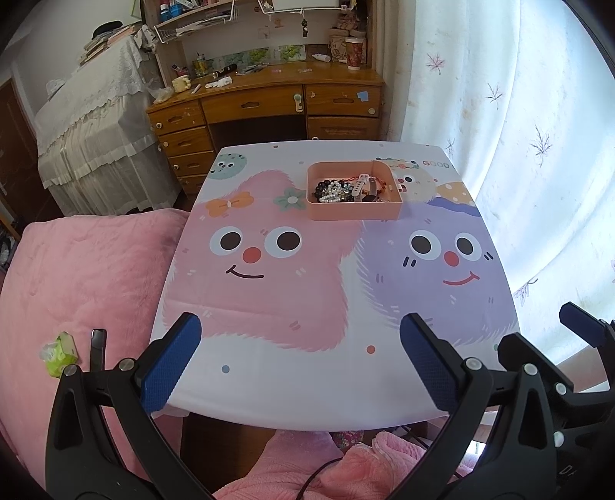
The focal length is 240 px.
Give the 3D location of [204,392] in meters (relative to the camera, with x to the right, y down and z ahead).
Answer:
(-0.147, 0.227, 0.281)

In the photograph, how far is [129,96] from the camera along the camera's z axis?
0.858 m

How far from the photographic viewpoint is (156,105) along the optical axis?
92.2 cm

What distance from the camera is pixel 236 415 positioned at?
0.261 m

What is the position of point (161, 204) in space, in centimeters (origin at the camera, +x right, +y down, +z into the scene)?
(-92.2, -23.9, 134.5)

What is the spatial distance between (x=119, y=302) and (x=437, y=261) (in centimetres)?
79.1

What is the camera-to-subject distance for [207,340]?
331 millimetres

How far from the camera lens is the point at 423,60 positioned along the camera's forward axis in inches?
17.82

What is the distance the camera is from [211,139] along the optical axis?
3.596 ft

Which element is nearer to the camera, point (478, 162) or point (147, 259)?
point (478, 162)

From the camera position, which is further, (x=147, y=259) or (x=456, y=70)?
(x=147, y=259)

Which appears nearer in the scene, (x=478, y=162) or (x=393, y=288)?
(x=393, y=288)

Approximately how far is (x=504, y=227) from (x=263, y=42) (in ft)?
5.033

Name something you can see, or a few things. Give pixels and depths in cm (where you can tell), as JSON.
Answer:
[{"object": "pink tray", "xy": [356, 212], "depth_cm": 43.0}, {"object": "white curtain", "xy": [538, 135]}, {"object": "table", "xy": [308, 396], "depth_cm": 27.6}, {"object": "green packet", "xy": [60, 352]}, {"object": "pink bed", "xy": [85, 277]}, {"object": "wooden desk", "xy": [265, 100], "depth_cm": 91.8}]

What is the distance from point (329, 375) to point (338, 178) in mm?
402

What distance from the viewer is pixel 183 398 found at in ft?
0.894

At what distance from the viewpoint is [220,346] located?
1.065 feet

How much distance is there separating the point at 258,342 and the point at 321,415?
0.143m
